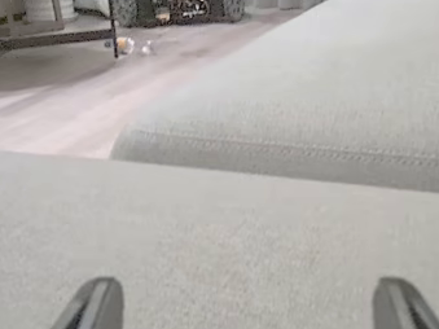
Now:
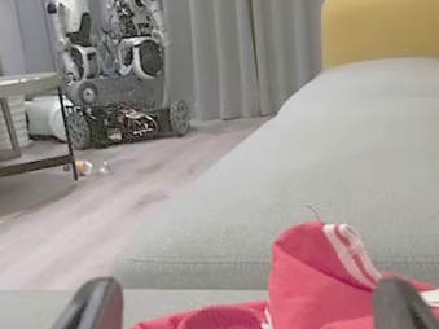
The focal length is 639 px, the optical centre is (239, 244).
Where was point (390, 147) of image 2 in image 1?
out of view
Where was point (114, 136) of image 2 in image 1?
[162, 16]
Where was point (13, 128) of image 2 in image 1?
out of view
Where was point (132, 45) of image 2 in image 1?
out of view
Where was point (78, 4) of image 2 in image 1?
out of view
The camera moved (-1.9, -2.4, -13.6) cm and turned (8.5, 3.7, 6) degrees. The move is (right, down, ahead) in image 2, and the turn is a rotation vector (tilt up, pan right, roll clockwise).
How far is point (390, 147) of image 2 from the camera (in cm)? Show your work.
In image 1: out of view, so can't triangulate
Depth ≈ 104.2 cm
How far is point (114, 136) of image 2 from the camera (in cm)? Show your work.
In image 1: (162, 16)
Lens distortion: small
Corrected for the turn = (162, 16) rotated by (-8.5, -3.7, -6) degrees = (106, 127)
Disparity in y = 127 - 136 = -9 px, too small to triangulate
Depth ≈ 348.5 cm
